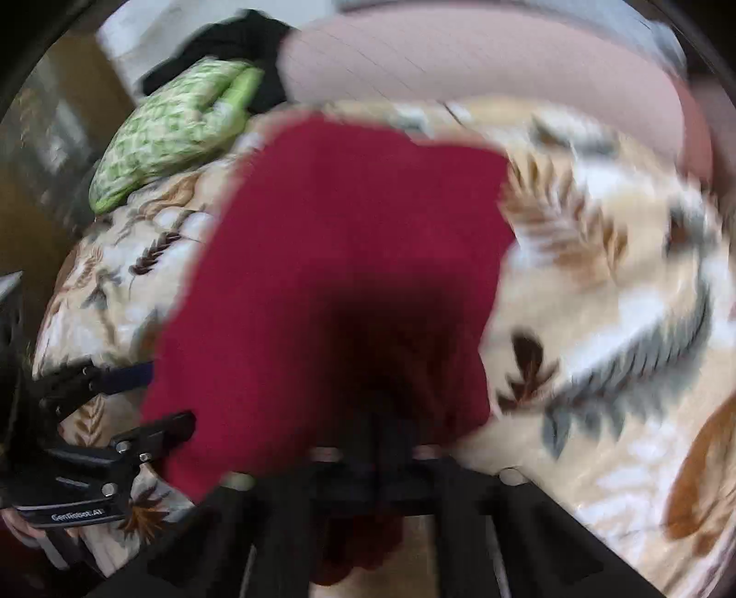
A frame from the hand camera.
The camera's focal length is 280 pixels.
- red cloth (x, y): [349, 257]
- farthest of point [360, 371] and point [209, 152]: point [209, 152]
